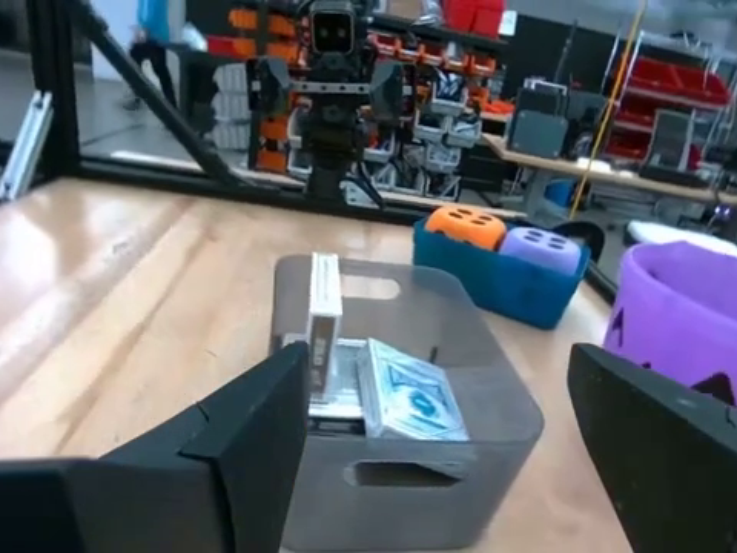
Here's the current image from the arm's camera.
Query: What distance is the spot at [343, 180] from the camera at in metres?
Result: 0.756
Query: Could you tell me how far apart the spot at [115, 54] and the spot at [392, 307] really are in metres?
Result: 0.520
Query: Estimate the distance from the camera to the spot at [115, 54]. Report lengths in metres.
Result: 0.643
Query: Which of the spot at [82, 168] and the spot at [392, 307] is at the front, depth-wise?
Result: spot at [392, 307]
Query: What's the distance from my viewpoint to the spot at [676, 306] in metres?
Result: 0.270
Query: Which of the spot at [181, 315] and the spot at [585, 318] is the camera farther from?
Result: spot at [585, 318]
